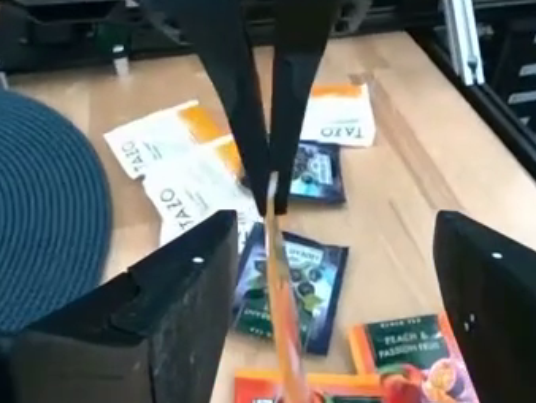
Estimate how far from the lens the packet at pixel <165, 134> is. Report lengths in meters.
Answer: 0.409 m.
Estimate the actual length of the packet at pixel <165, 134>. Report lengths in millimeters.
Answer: 79 mm.
